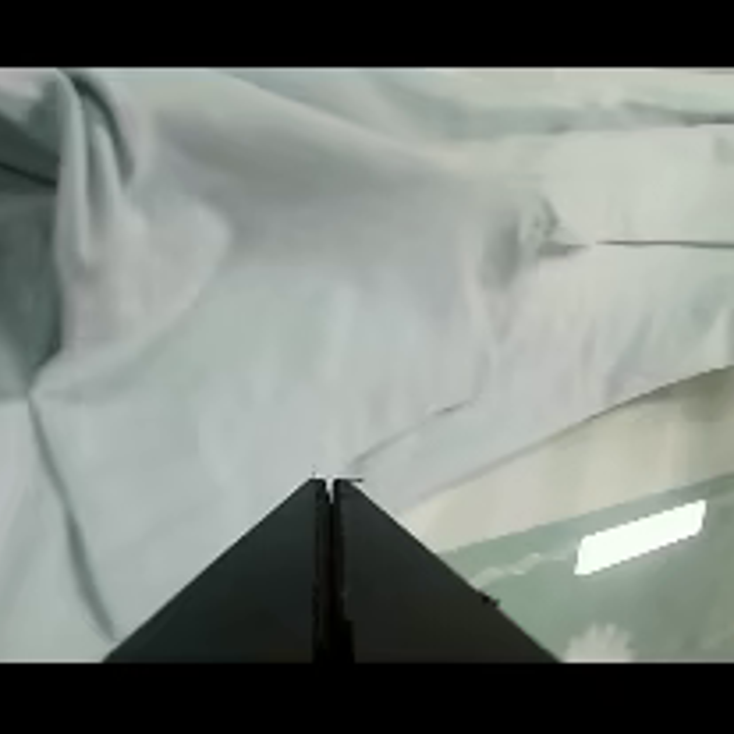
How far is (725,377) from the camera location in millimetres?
527

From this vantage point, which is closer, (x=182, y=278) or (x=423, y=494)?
(x=182, y=278)

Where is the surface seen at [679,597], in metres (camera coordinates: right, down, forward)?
(0.197, 0.146, 0.543)

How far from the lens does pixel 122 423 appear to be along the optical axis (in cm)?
24.5

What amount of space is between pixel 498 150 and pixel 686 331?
0.20m

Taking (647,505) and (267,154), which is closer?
(267,154)

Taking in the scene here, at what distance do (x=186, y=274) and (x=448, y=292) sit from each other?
11.9cm

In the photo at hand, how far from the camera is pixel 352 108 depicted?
0.925 feet

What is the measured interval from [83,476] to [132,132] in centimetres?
9.7

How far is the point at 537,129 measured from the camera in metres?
0.35

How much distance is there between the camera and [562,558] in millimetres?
435

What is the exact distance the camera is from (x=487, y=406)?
0.37m

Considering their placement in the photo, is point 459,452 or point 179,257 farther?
point 459,452

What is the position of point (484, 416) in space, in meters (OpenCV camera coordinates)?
(0.050, 0.021, 0.366)

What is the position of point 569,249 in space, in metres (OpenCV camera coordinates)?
(0.091, -0.053, 0.386)

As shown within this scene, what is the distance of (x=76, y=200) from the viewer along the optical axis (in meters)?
0.22

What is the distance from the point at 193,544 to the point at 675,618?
386mm

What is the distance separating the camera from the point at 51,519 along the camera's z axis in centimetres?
23.6

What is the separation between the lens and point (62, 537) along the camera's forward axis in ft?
0.78

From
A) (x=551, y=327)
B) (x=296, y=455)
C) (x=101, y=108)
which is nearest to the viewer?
(x=101, y=108)

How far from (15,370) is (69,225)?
4.1 cm

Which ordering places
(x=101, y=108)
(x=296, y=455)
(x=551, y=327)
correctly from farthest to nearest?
(x=551, y=327) > (x=296, y=455) > (x=101, y=108)

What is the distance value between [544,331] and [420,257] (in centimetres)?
9.3
